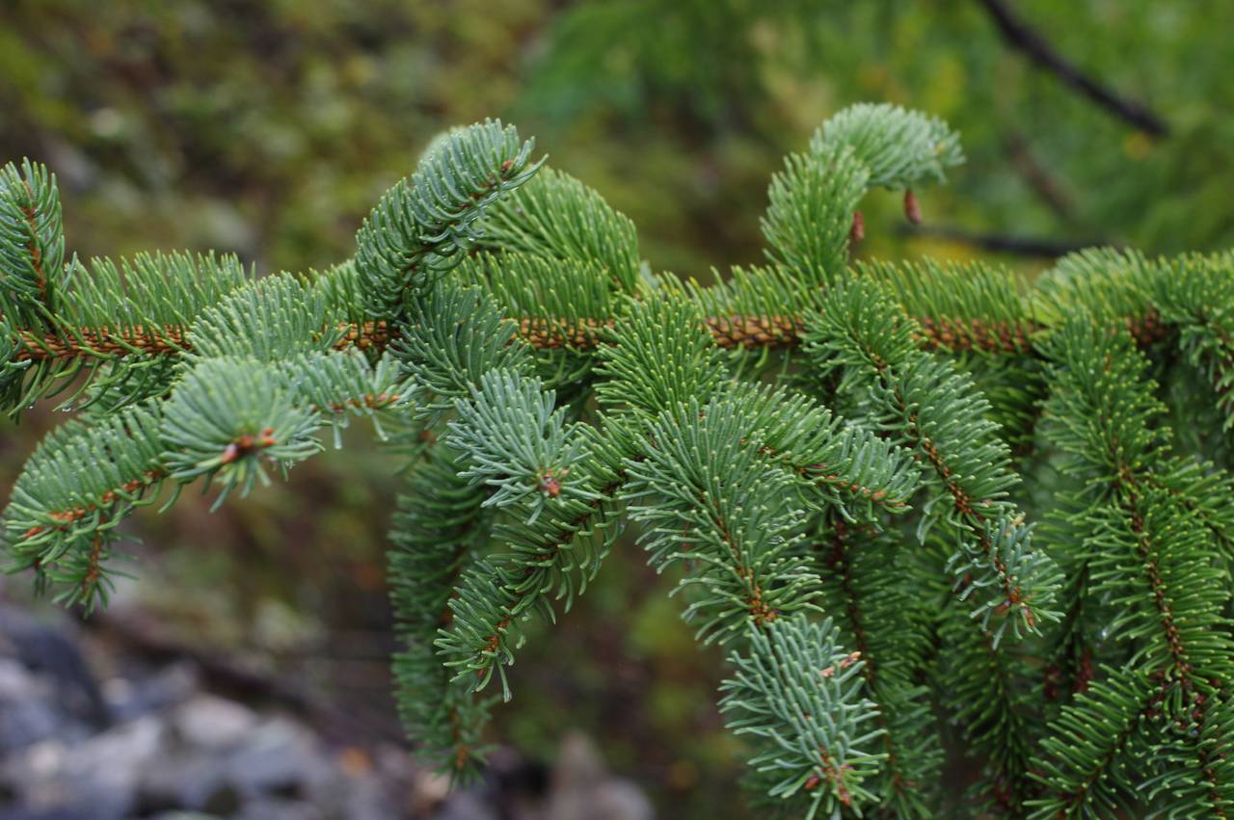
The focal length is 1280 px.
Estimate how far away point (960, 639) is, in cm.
40.5
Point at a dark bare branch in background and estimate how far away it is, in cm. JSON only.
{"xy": [1001, 241], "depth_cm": 81.6}
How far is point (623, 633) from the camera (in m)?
0.99
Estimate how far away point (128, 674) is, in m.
0.78
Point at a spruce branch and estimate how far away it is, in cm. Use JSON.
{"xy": [941, 448], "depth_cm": 37.4}
